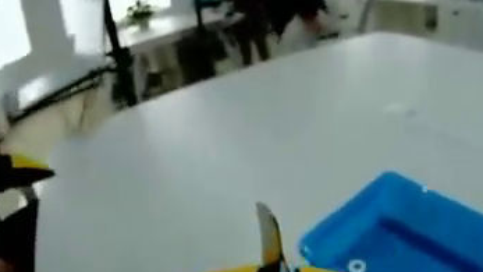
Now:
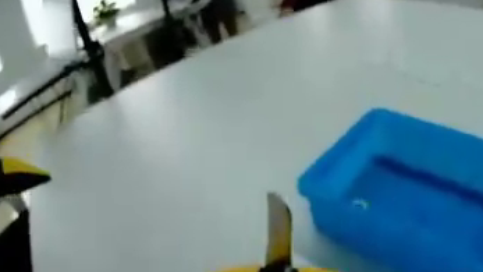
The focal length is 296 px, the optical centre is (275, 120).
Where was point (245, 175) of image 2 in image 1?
[251, 216]
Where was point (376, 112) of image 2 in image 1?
[387, 175]
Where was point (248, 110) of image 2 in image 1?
[264, 147]
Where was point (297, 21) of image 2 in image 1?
[326, 53]
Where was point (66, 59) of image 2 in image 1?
[92, 62]
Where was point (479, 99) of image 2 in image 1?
out of view
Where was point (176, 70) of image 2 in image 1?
[198, 90]
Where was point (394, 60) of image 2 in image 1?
[417, 110]
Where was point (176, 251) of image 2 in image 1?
out of view
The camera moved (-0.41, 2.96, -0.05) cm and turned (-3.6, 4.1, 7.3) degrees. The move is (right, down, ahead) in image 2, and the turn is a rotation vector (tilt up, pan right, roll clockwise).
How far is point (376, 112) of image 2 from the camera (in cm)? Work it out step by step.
Same point in image 1: (387, 175)
Lens distortion: too large to triangulate
Estimated depth ≈ 27.0 cm
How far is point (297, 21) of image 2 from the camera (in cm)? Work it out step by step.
Same point in image 1: (326, 53)
Lens distortion: small
With the camera's turn undone = (326, 53) rotated by (3.6, -4.1, -7.3) degrees = (295, 29)
Parallax in y = 29 - 21 = 8 px, too small to triangulate
Estimated depth ≈ 84.1 cm
